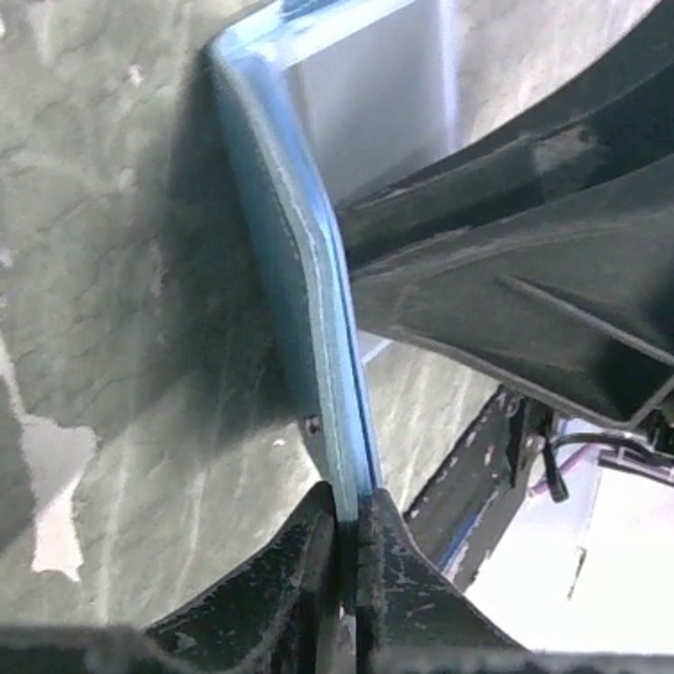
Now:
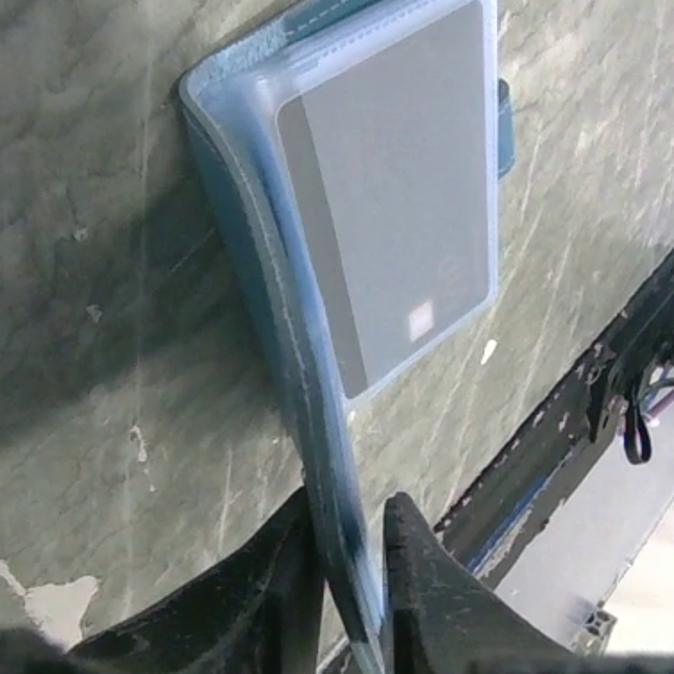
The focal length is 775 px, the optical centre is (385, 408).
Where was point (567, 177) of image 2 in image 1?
hidden
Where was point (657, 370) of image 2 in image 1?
[560, 420]
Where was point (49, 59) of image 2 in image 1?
out of view
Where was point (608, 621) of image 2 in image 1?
out of view
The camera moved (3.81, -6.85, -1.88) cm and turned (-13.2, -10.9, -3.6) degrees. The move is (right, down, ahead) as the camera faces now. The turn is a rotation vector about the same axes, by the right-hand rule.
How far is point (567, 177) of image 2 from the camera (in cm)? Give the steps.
Match in image 1: hidden, so can't triangulate
Depth by eye ~ 28.0 cm
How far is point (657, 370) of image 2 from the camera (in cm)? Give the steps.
Match in image 1: (560, 420)
Lens distortion: small
Without the rotation = (560, 420) rotated by (13.2, 10.9, 3.6) degrees = (735, 250)
Shift in y = 250 - 370 = -120 px
Pixels from centre = 250 - 408 = -158 px
Depth = (focal length * move down - pixels from centre * move ahead) / shift = (775 * (-6.85) - (-158) * (-1.88)) / (-120) = (-5308.75 - 297.04) / (-120) = -5605.79 / (-120) = 46.7 cm
